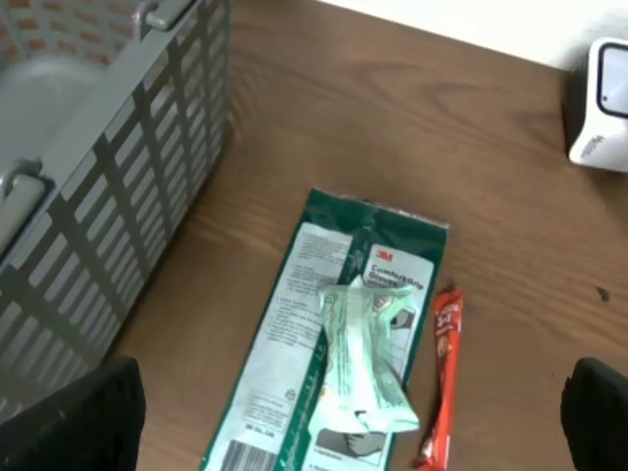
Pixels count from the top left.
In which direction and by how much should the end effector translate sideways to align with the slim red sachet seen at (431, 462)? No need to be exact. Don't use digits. Right by sixty-three millimetres.
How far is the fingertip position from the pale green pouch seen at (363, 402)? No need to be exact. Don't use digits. Three hundred seventeen millimetres.
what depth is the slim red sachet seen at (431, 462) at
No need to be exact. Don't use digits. Four hundred millimetres.
